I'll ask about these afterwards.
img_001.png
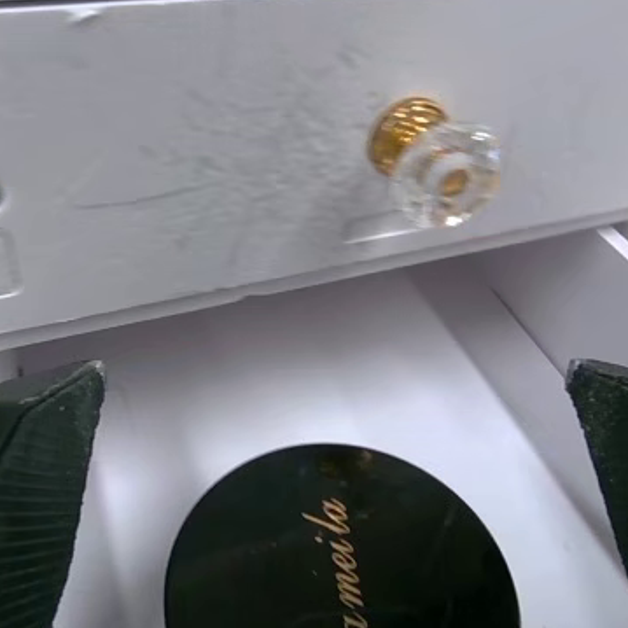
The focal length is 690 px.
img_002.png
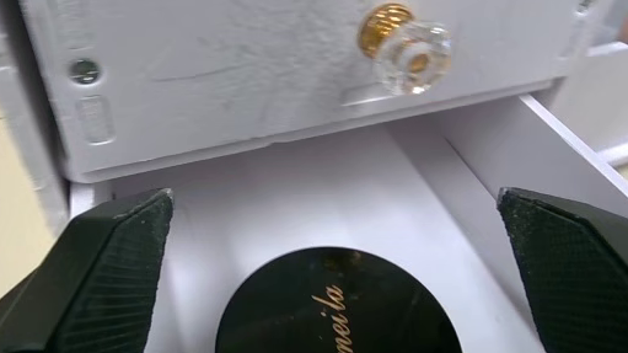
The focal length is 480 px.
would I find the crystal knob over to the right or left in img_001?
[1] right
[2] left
1
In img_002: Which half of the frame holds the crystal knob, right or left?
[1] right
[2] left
1
